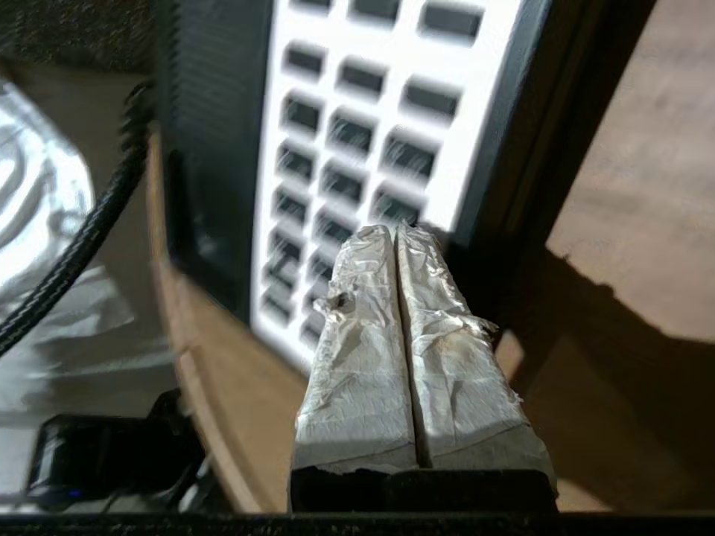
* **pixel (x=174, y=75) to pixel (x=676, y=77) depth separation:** 0.07 m.
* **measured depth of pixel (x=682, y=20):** 0.12 m.
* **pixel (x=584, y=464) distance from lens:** 0.15 m.
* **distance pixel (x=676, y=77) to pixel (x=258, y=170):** 0.13 m.
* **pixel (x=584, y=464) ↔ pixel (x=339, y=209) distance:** 0.11 m.
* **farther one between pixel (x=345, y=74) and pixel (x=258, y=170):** Pixel (x=258, y=170).
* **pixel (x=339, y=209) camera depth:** 0.15 m.
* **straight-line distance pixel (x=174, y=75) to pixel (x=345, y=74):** 0.09 m.
